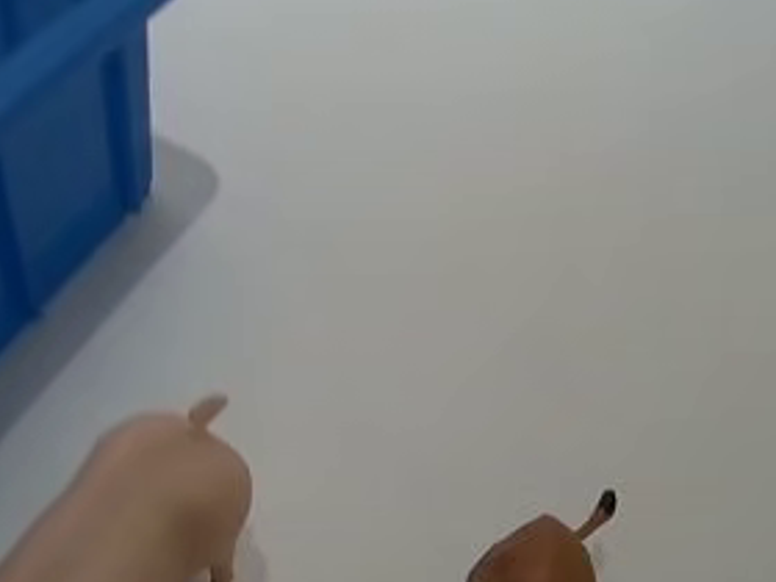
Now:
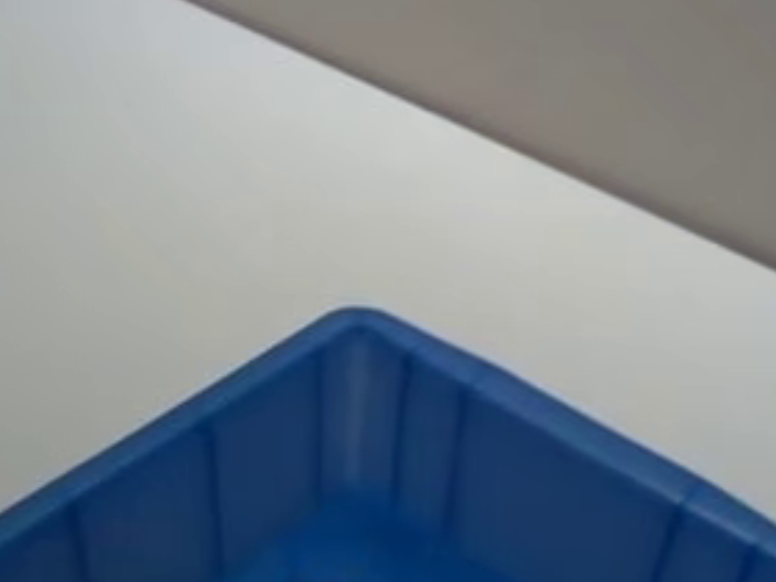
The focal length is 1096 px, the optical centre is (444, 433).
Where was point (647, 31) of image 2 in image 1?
out of view
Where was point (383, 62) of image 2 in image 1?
out of view
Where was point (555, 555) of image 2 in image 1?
out of view
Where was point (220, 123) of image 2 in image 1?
out of view
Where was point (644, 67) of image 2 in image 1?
out of view
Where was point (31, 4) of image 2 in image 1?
out of view
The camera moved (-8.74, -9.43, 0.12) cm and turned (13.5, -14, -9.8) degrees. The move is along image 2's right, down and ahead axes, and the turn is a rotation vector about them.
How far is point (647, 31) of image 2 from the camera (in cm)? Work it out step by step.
Match in image 1: out of view, so can't triangulate
Estimated depth ≈ 51.7 cm
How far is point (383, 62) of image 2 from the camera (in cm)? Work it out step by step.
Match in image 1: out of view, so can't triangulate
Estimated depth ≈ 63.2 cm
